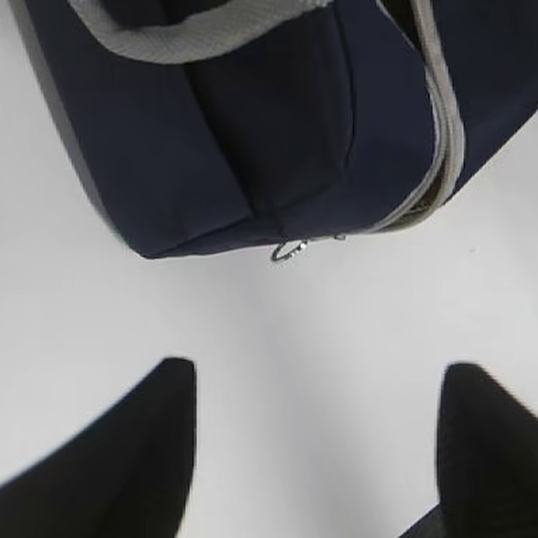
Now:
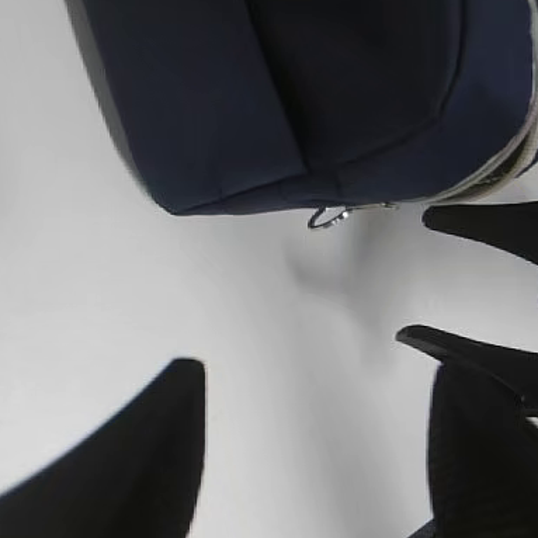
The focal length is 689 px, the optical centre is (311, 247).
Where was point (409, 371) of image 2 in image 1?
[383, 384]
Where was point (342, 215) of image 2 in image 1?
[299, 247]
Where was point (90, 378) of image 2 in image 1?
[82, 414]
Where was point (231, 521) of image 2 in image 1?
[222, 537]
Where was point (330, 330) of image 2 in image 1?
[305, 352]
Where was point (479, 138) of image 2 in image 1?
[392, 179]
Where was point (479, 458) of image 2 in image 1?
on the gripper
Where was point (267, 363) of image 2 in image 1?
[247, 387]
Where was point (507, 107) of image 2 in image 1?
[411, 152]
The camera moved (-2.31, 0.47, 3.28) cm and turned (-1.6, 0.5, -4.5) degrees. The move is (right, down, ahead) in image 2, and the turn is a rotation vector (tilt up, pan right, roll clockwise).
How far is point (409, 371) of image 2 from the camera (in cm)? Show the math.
Same point in image 1: (383, 384)
Lens distortion: small
Without the rotation = (383, 384) rotated by (1.6, -0.5, 4.5) degrees = (366, 369)
Parallax in x = 366 - 409 = -43 px
Pixels from centre = 366 - 311 = 55 px
Depth = (focal length * move right - pixels from centre * move ahead) / parallax = (689 * (-2.31) - 55 * 3.28) / (-43) = (-1591.59 - 180.4) / (-43) = -1771.99 / (-43) = 41.2 cm
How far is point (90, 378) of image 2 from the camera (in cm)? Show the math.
Same point in image 1: (82, 414)
Lens distortion: small
Without the rotation = (82, 414) rotated by (1.6, -0.5, 4.5) degrees = (65, 376)
Parallax in x = 65 - 90 = -25 px
Pixels from centre = 65 - 311 = -246 px
Depth = (focal length * move right - pixels from centre * move ahead) / parallax = (689 * (-2.31) - (-246) * 3.28) / (-25) = (-1591.59 - (-806.88)) / (-25) = -784.71 / (-25) = 31.4 cm
